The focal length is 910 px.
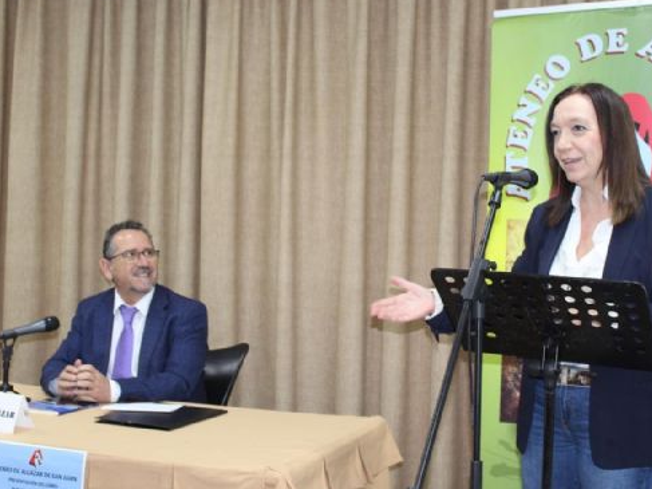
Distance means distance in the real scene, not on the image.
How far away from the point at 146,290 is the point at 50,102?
6.40 feet

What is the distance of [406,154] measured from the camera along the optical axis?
436cm

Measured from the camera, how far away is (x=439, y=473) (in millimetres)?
4289

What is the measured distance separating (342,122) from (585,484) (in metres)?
2.64

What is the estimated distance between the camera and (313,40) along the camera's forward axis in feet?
15.1

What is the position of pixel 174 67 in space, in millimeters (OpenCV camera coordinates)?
(-824, -963, 4951)

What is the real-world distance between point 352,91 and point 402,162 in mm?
444

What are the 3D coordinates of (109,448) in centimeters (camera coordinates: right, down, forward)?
(-61, 57, 259)

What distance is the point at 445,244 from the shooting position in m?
4.29

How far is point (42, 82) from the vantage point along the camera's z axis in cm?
519

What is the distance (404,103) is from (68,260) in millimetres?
2072

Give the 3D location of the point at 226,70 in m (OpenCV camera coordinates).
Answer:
(-0.52, -0.91, 4.73)

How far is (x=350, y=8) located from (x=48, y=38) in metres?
1.86

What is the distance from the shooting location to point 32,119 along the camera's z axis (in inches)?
204

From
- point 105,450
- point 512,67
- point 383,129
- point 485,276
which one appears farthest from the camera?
point 383,129

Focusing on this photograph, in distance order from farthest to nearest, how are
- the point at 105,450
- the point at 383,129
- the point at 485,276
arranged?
the point at 383,129 → the point at 105,450 → the point at 485,276

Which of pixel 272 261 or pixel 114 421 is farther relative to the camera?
pixel 272 261

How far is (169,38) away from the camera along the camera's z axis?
4949 millimetres

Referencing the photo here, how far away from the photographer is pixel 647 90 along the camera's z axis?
11.7ft

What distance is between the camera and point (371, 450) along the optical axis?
2929 millimetres

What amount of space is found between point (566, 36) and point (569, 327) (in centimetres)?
200

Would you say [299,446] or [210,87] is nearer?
[299,446]

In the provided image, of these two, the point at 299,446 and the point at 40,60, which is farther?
the point at 40,60
